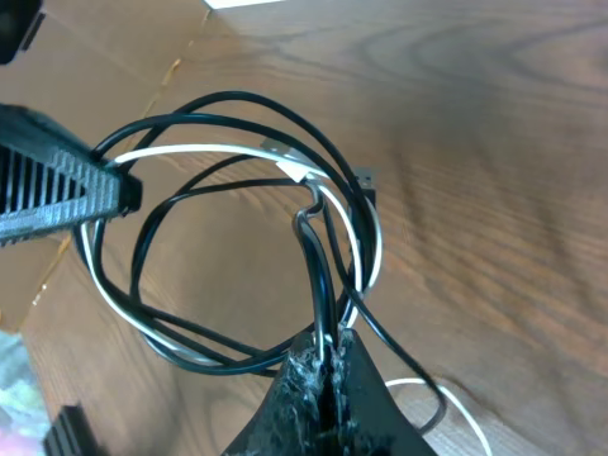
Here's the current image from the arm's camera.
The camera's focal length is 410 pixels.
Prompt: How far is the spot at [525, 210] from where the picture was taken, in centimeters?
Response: Roughly 32.7 cm from the viewpoint.

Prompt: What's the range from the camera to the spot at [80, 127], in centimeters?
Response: The depth is 82.4 cm.

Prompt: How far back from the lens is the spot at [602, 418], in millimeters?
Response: The camera is 250 mm from the spot at [602, 418].

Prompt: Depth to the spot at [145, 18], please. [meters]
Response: Somewhere near 0.829 m.

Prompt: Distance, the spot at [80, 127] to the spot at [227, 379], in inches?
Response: Around 24.8 in.

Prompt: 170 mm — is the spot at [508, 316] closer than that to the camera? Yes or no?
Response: no

